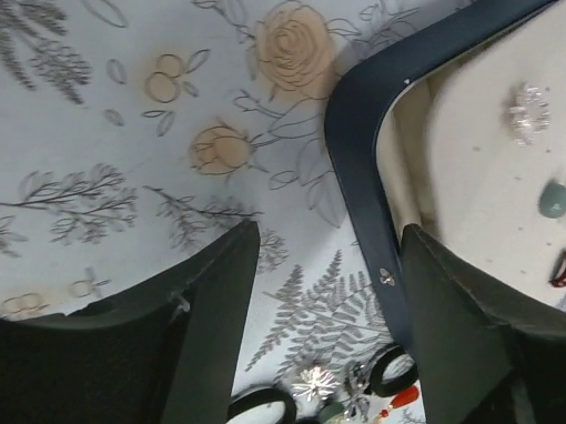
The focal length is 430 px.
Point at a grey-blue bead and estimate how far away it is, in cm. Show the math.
Location: (555, 202)
Edge pixels: (547, 217), (563, 185)
Size in pixels = sqrt((563 - 547)**2 + (217 - 185)**2) = 36 px
Physical size ~ 1.4 cm
Depth = focal length * physical size / size in pixels = 430 * 1.4 / 36 = 16.7 cm
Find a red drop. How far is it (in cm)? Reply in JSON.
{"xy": [406, 396], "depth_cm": 24.4}
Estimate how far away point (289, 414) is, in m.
0.20
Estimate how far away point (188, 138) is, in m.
0.13
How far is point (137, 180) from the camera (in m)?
0.12
